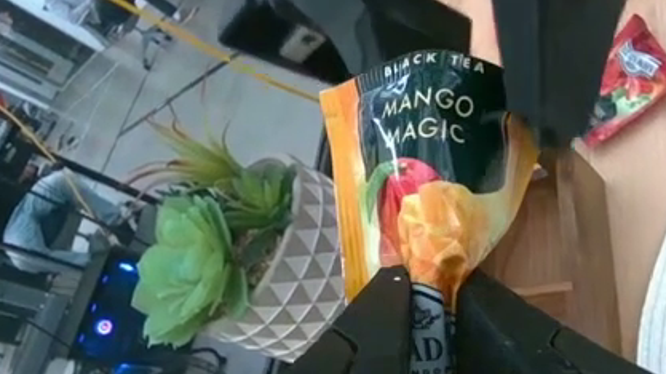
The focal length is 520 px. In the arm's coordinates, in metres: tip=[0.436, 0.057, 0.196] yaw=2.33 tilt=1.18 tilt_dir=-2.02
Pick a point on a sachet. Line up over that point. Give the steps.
Sachet: pixel (436, 251)
Spot straight below the gripper: (422, 277)
Offset right in the picture ≈ 0.013 m
Offset up in the picture ≈ -0.005 m (measured parallel to the ground, though from here the point appears above the landing spot)
Picture right, in the arm's axes = (cos(yaw), sin(yaw)) = (cos(2.33), sin(2.33)) = (-0.688, 0.725)
Picture up, in the arm's axes = (-sin(yaw), cos(yaw)) = (-0.725, -0.688)
Move = offset right * picture right + offset up * picture up = 0.013 * (-0.688, 0.725) + (-0.005) * (-0.725, -0.688) = (-0.005, 0.013) m
Goal = tip + move = (0.436, 0.057) + (-0.005, 0.013) = (0.431, 0.070) m
Length of the move = sqrt((-0.005)^2 + 0.013^2) = 0.014 m
Lined up to begin with (within 0.02 m)? 0.014 < 0.02, so yes
